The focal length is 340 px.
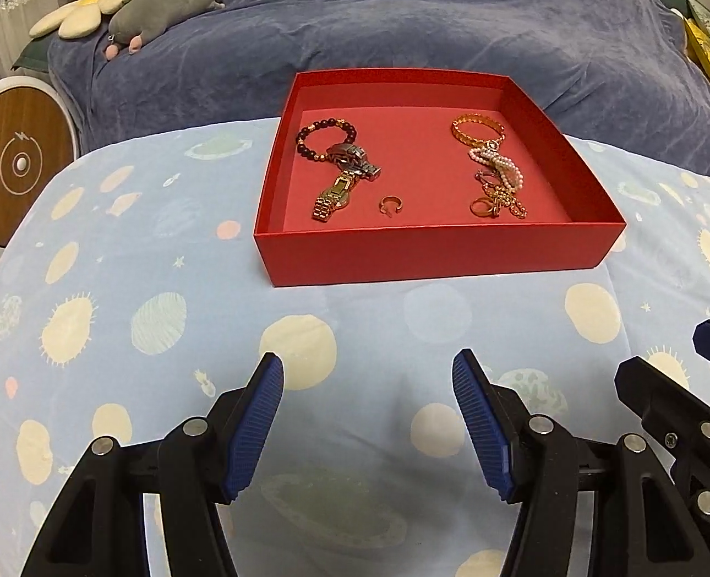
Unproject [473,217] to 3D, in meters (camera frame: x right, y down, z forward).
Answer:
(0.089, -0.053, 0.244)

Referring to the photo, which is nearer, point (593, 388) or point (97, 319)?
point (593, 388)

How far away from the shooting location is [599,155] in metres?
0.29

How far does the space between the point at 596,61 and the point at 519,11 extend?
304mm

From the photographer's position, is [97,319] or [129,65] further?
[129,65]

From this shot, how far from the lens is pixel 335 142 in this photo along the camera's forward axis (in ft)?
0.99

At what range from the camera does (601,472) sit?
0.06 m

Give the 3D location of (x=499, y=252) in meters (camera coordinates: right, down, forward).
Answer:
(0.088, -0.021, 0.194)

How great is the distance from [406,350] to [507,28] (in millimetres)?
842

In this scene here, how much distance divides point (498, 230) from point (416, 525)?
0.16m

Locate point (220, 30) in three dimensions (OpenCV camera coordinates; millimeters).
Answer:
(-349, -640, 624)

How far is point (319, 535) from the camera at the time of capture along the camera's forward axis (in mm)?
134

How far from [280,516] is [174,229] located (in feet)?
0.73

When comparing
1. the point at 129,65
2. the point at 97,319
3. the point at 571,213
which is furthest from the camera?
the point at 129,65

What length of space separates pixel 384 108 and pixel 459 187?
0.15m

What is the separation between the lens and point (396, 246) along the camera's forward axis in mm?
186

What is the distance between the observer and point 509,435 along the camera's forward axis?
2.83 inches

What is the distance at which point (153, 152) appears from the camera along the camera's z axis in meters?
0.32

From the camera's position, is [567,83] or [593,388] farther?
[567,83]

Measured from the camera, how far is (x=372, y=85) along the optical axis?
1.039 ft

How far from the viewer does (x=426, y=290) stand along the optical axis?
0.688 ft

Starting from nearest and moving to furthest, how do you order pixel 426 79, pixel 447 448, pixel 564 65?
pixel 447 448 → pixel 426 79 → pixel 564 65

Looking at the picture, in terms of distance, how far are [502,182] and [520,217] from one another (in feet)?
0.14
